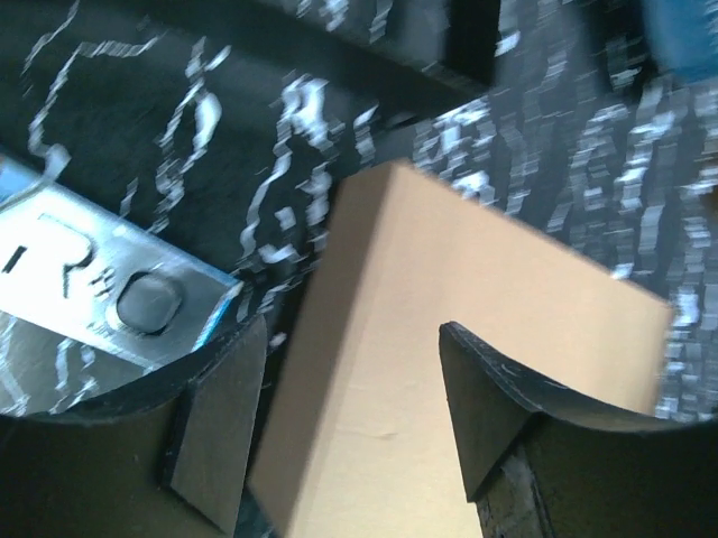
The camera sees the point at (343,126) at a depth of 26.1 centimetres.
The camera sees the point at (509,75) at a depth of 32.5 centimetres.
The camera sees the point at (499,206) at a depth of 32.3 centimetres.
